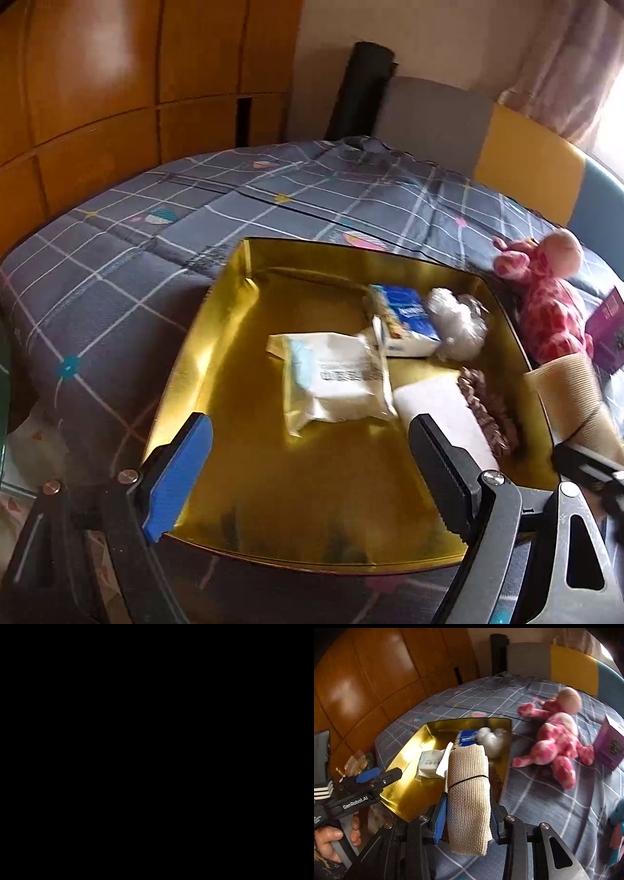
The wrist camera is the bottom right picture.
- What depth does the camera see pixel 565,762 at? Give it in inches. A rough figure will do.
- 6 inches
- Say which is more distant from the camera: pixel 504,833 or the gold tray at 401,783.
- the gold tray at 401,783
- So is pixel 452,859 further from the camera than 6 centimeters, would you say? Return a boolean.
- true
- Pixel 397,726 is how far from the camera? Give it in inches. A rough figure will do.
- 22 inches
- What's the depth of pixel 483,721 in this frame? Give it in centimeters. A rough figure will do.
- 29 centimeters
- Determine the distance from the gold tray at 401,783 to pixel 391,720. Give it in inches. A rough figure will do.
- 28 inches
